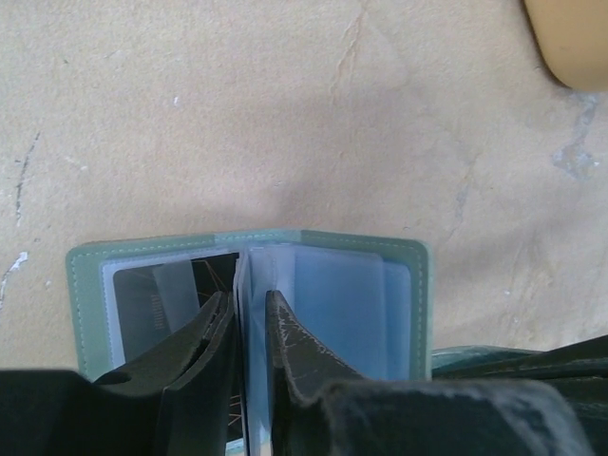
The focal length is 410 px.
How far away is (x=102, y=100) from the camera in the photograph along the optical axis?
0.15 m

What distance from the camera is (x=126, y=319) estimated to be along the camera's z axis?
0.525 ft

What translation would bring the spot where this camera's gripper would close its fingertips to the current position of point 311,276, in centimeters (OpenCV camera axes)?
(2.2, -0.7, 1.5)

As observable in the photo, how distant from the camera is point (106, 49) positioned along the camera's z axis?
0.15 m

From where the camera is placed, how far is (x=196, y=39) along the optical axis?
0.534 feet

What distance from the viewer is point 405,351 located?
16.0 cm

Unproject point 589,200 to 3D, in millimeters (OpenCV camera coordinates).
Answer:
(171, -16, 257)

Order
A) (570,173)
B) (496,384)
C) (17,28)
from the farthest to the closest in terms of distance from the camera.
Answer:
(570,173)
(17,28)
(496,384)

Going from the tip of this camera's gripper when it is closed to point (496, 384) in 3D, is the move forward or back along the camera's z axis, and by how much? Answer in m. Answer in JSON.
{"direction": "back", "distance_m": 0.113}

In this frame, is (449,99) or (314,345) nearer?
(314,345)

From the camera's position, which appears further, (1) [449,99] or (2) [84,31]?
(1) [449,99]

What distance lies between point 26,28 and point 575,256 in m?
0.30

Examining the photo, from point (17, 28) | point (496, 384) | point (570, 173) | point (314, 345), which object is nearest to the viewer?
point (496, 384)

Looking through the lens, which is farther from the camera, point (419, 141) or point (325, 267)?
point (419, 141)

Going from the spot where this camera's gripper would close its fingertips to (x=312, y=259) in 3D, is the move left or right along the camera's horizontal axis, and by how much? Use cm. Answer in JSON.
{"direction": "right", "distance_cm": 2.3}

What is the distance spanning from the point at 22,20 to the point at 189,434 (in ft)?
0.52

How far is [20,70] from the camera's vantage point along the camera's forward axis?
0.461 ft

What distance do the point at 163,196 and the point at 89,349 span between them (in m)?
0.07

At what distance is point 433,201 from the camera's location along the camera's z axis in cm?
21.5

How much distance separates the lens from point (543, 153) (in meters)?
0.24

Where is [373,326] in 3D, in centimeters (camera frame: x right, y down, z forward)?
(2.7, 3.8, 16.0)

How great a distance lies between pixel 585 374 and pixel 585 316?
0.18 m

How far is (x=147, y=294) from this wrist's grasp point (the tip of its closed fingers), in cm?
4.6

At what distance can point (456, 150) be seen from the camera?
0.22 m

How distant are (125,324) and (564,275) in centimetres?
24.9

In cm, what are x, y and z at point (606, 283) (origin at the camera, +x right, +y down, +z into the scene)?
(19.1, 3.5, 27.2)

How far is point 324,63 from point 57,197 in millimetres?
126
